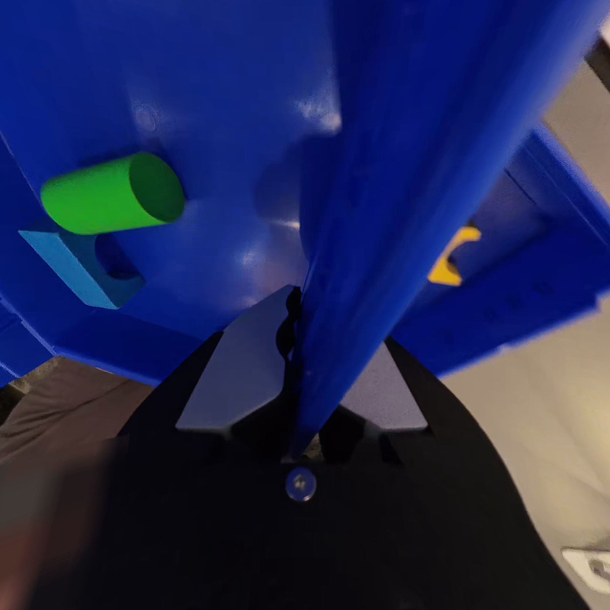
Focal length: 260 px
1. From this vantage point, how far off is the green cylinder located at x=112, y=194?
I'd estimate 11.3 cm.
2. Where along the depth axis is the light blue arch block located at x=82, y=270, counting from the camera?
The camera is 15.8 cm from the light blue arch block located at x=82, y=270.
3. Depth of pixel x=516, y=204 from the viewer?
Approximately 24.9 cm.
4. For this image, is pixel x=155, y=412 less than 10 cm away from the camera? Reply YES or NO.
YES
5. Distance from camera to the yellow arch block located at x=452, y=260: does it exceed 12 cm? Reply YES or NO.
YES
6. Which is farther out, pixel x=185, y=301 or pixel x=375, y=3?
Pixel x=185, y=301 is the farther one.
7. Say the depth of pixel x=85, y=156.
About 13.6 cm from the camera.
8. Which one is more distant from the lens: pixel x=443, y=301 or pixel x=100, y=145?
My answer is pixel x=443, y=301.
